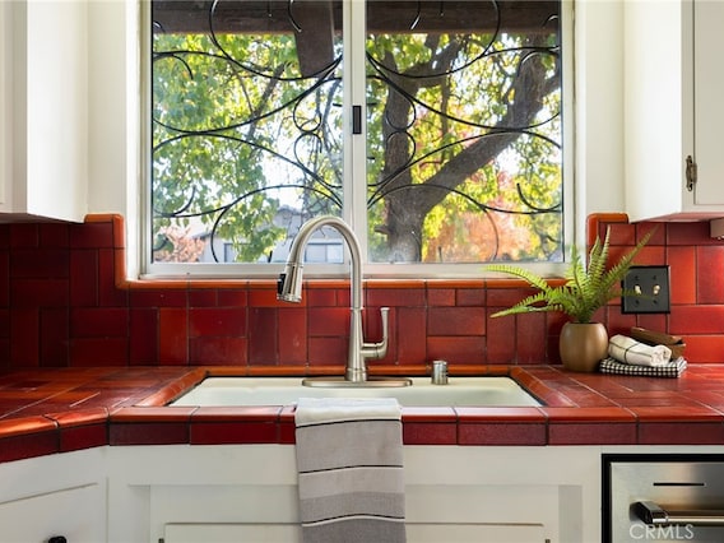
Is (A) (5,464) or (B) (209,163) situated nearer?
(A) (5,464)

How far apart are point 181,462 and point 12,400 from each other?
40 cm

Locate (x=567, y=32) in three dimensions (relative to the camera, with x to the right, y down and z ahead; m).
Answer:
(0.60, -0.70, 1.63)

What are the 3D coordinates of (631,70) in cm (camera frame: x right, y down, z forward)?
(72, -54, 149)

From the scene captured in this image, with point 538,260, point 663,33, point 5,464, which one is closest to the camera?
point 5,464

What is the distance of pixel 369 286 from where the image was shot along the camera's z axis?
1.52 meters

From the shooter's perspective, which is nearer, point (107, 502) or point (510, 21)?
point (107, 502)

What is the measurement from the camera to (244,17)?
164 cm

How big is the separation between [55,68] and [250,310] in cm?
76

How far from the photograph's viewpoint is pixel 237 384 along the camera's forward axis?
1.47 meters

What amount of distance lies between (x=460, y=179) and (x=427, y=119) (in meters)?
0.20

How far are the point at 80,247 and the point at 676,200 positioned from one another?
4.95 feet

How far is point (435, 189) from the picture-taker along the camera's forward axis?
1.62 metres

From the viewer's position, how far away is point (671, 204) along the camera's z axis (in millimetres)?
1286

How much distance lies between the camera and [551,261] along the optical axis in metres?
1.62

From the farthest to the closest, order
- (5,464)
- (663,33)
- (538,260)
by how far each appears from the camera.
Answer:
(538,260) > (663,33) > (5,464)

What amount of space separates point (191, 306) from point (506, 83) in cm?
110

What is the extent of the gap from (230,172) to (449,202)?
2.11 ft

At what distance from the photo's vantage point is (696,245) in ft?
4.96

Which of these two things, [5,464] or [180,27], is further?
[180,27]

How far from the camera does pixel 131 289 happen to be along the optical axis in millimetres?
1527

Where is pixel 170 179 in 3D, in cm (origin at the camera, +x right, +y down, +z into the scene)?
(-56, -27, 164)

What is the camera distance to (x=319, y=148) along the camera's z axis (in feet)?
5.35
